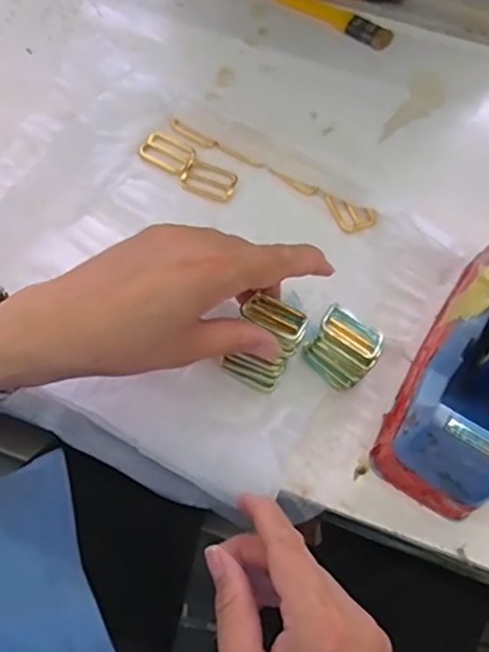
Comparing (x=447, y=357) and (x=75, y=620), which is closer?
(x=447, y=357)

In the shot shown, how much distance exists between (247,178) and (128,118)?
0.115 m

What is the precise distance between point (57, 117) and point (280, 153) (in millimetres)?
191

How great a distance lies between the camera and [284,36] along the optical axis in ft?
1.886

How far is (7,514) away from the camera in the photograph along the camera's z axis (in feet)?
1.588

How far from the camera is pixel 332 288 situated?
0.455 metres

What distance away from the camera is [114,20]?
56.8 cm

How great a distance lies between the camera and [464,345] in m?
0.373

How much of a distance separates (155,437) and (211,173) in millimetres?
230

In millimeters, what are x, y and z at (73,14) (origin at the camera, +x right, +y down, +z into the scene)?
(-166, -303, 566)

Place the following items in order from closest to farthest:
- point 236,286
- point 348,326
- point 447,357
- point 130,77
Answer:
point 236,286
point 447,357
point 348,326
point 130,77

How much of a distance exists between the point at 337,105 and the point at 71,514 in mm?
427

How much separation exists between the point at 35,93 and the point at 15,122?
3.2 centimetres

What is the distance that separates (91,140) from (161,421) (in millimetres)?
246

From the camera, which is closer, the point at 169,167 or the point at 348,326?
the point at 348,326

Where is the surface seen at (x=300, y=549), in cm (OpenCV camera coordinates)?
(2.8, 11.4, 30.6)

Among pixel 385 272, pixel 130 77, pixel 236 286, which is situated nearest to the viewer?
pixel 236 286

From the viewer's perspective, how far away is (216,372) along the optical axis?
42.3cm

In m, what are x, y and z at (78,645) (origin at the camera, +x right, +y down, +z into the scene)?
(-0.115, 0.221, 0.415)

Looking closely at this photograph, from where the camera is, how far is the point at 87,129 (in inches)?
19.14

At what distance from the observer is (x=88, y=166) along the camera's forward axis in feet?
1.581

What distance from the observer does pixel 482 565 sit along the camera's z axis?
0.387 metres

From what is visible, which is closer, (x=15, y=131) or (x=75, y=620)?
(x=75, y=620)
